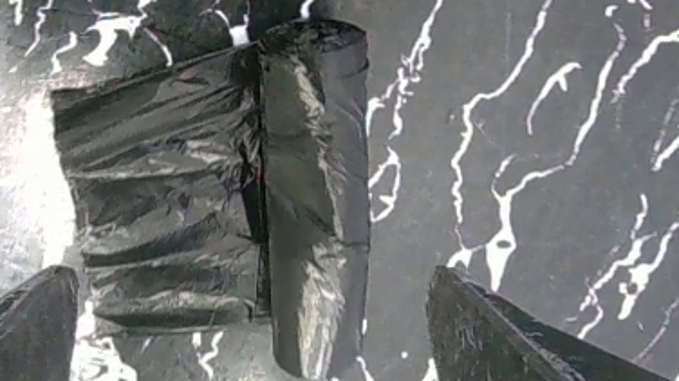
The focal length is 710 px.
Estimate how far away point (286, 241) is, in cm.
23.0
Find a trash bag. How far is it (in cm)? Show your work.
Position in the image: (215, 168)
Edges: (76, 204), (367, 198)
Apparent span = √((367 - 76)² + (204 - 198)²) = 291 px
Real span ≈ 9.4 cm
Depth = focal length × real span / apparent span = 710 × 9.4 / 291 = 22.9 cm
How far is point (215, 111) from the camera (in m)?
0.224
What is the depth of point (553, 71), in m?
0.237
